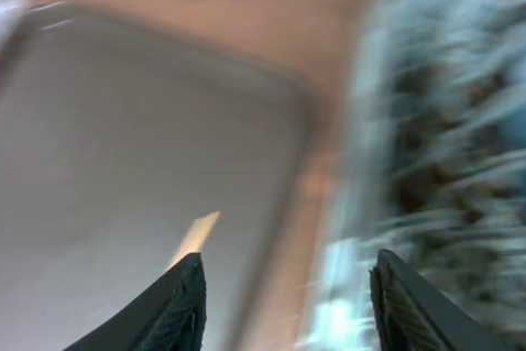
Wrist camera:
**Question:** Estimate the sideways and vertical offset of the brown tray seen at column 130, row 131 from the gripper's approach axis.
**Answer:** It's 14.0cm left and 4.7cm down in the gripper's frame.

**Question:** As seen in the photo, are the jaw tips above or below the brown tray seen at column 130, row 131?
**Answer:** In the photo, the jaw tips are below the brown tray seen at column 130, row 131.

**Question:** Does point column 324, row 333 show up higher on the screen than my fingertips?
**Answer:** No.

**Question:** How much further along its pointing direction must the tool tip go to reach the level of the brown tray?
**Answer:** About 22.8cm, forward only.

